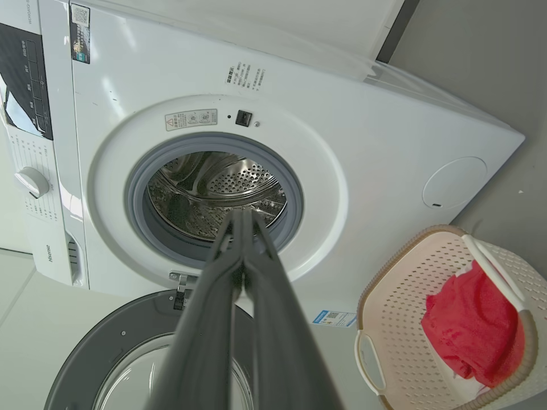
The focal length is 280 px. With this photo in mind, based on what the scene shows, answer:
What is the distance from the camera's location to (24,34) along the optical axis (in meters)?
0.315

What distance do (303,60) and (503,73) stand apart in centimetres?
44.8

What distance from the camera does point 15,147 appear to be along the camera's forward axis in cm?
41.2

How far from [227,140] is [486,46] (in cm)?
60.1

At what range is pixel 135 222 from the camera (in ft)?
1.758

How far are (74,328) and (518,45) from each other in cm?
165.2

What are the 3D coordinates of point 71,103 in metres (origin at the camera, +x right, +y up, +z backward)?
(-0.292, 0.148, -0.369)

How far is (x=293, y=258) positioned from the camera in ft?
2.092

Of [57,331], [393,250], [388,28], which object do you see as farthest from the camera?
[57,331]

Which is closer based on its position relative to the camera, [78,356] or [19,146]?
[19,146]

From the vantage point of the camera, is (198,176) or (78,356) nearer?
(78,356)

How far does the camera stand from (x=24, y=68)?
1.113 feet

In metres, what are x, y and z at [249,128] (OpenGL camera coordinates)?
(-0.039, 0.122, -0.444)

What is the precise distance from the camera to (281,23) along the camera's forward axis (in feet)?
2.756

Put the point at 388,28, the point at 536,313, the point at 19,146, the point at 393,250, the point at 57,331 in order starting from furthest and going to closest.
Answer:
the point at 57,331 → the point at 388,28 → the point at 393,250 → the point at 19,146 → the point at 536,313

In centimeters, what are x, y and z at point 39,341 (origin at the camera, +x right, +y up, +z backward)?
(-95.4, -56.4, -101.9)

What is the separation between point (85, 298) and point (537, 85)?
64.35 inches

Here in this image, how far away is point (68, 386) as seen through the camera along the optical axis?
0.465 meters

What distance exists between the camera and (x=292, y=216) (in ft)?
1.846

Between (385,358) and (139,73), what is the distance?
2.123ft

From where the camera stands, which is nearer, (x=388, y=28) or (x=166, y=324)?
(x=166, y=324)

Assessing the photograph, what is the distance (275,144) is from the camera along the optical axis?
18.38 inches

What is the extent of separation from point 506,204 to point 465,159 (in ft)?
0.400
